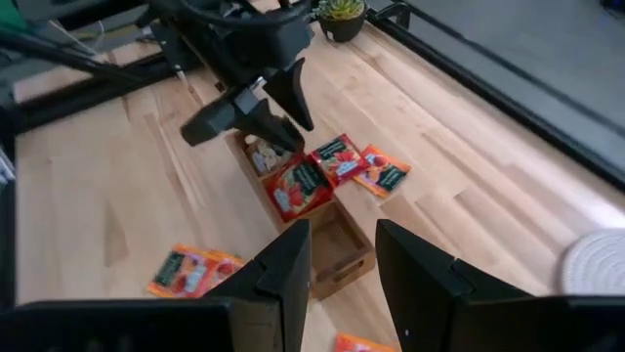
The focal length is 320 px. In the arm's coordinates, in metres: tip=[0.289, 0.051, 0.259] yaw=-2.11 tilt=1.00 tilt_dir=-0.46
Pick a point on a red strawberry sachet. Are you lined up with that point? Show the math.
Red strawberry sachet: at (337, 156)
Going straight down, the gripper lands at: (362, 351)
Gap right in the image: about -0.017 m
Gap up in the image: about 0.258 m
Image right, in the arm's axes = (cos(yaw), sin(yaw)) = (cos(-2.11), sin(-2.11)) = (-0.513, -0.858)
Image up, in the arm's axes = (-sin(yaw), cos(yaw)) = (0.858, -0.513)
Move = gap right * image right + gap up * image up = -0.017 * (-0.513, -0.858) + 0.258 * (0.858, -0.513) = (0.230, -0.118) m
New position = tip + move = (0.289, 0.051) + (0.230, -0.118) = (0.519, -0.067) m
Distance to move = sqrt(0.230^2 + (-0.118)^2) = 0.259 m
Lined up (within 0.02 m)? 0.259 >= 0.02, so no
